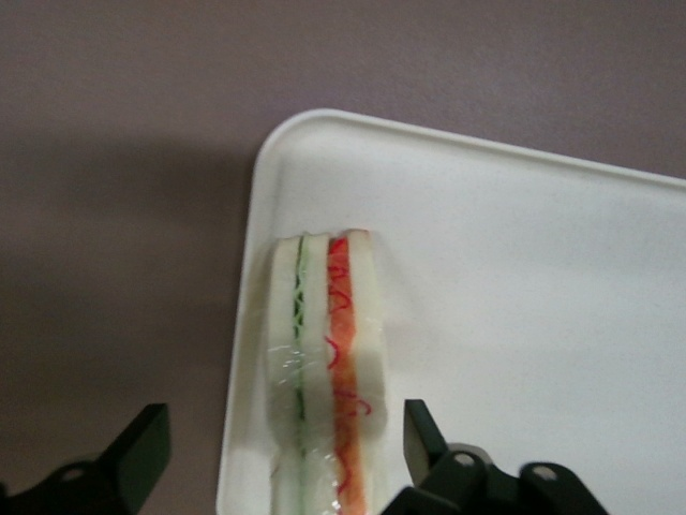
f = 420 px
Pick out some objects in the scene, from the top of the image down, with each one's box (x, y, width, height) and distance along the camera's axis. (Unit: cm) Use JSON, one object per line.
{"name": "white tray", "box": [218, 111, 468, 404], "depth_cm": 23.2}
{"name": "wrapped sandwich", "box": [266, 230, 121, 285], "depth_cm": 16.4}

